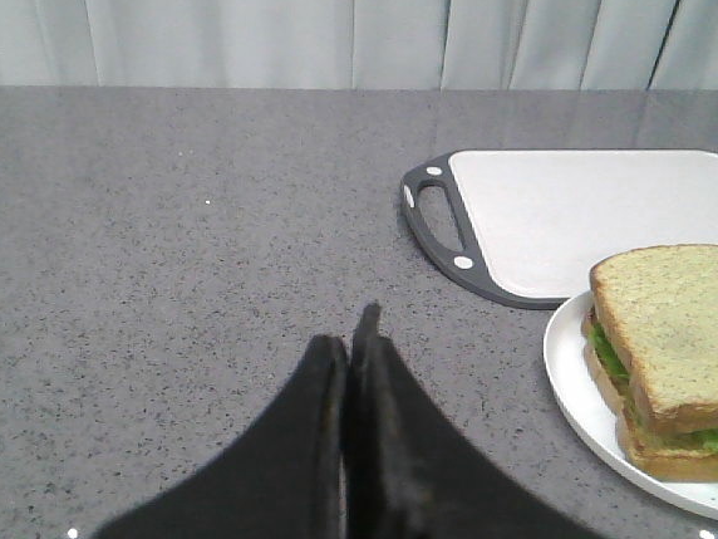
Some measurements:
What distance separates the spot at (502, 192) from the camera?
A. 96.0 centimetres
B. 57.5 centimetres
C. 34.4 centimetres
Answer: B
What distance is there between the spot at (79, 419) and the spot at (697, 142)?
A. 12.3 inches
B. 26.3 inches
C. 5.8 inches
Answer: B
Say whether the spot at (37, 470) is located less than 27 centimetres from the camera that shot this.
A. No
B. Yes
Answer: A
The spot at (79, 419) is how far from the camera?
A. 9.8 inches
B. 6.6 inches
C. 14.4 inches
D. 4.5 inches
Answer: C
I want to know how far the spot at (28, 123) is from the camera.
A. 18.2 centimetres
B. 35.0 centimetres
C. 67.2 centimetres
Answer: C
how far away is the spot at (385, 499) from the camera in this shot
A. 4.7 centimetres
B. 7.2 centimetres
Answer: B
